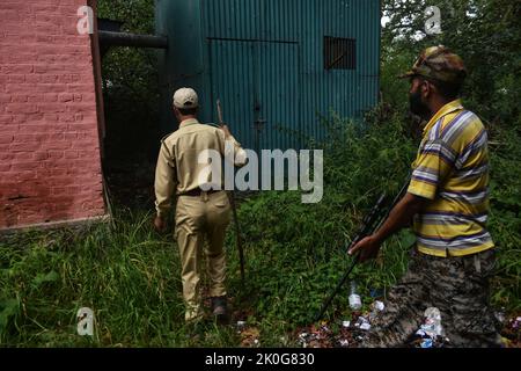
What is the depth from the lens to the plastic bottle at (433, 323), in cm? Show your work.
Opposite edges: (432, 307), (435, 335)
Real span across the line of sight ≈ 22.2 cm
Span in pixels = √((435 - 432)² + (335 - 307)²) = 28 px
Focal length ≈ 410 px
Distance from the camera = focal length × real span / span in pixels = 410 × 22.2 / 28 = 325.1 cm
